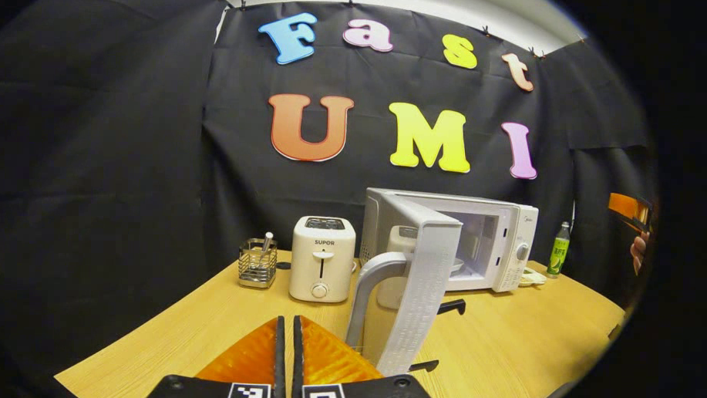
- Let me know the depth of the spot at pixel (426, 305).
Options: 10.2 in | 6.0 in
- 6.0 in
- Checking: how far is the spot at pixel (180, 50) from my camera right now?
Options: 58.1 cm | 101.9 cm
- 58.1 cm
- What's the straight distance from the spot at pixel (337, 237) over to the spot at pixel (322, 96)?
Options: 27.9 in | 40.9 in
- 27.9 in
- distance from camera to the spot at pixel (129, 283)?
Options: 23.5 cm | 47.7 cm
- 47.7 cm
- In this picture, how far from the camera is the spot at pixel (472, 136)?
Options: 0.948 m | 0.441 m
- 0.948 m
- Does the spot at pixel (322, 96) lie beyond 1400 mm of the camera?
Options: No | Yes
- No
